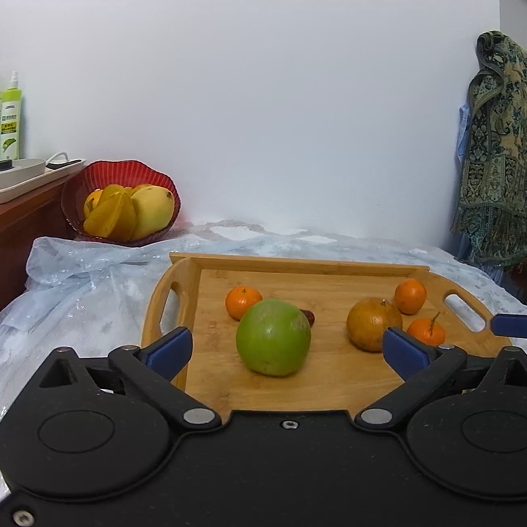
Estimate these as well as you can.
### At what distance from the camera does the wooden tray seen at (332, 268) appear?
A) 0.783 m B) 0.412 m
B)

### I'm wondering whether the large green fruit seen at (274, 343) is less wide than 0.026 m.
A) Yes B) No
B)

### The patterned cloth seen at (522, 154) or the red bowl seen at (123, 174), farther from camera?
A) the patterned cloth B) the red bowl
A)

